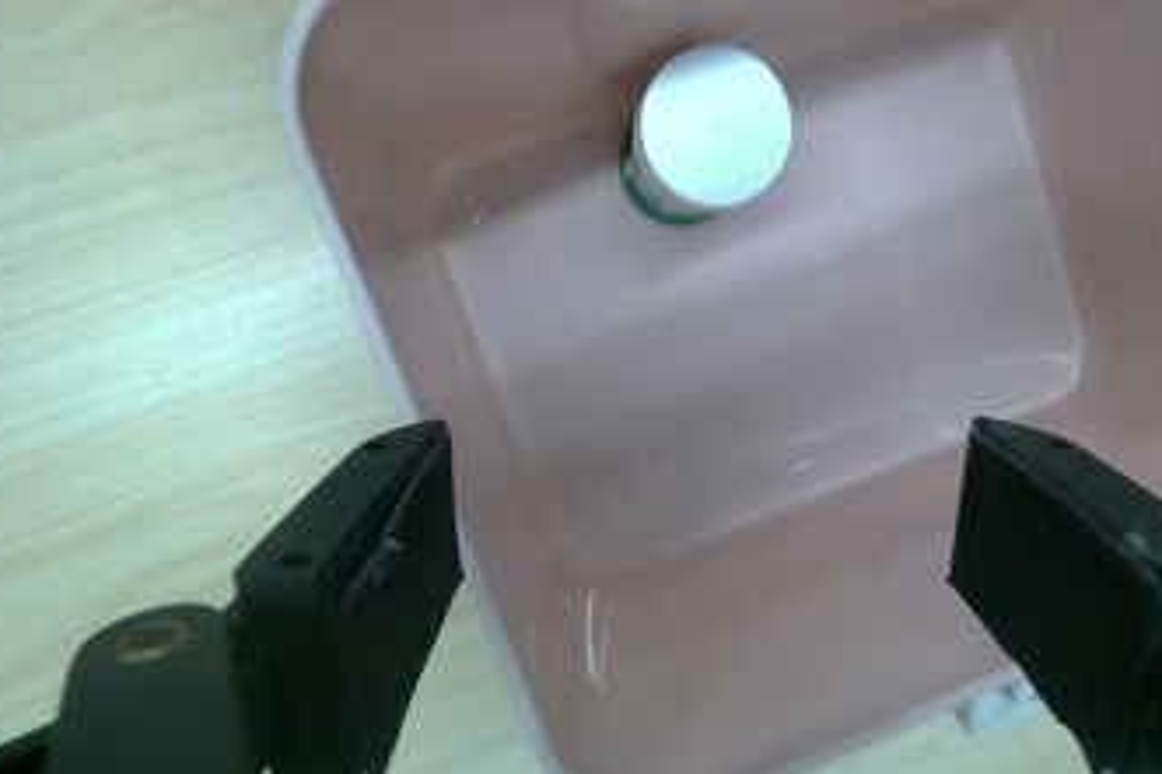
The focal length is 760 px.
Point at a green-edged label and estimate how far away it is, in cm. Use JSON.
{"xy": [708, 124], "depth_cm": 19.3}
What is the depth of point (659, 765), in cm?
15.0
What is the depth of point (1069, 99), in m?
0.249
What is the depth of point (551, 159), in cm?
24.2
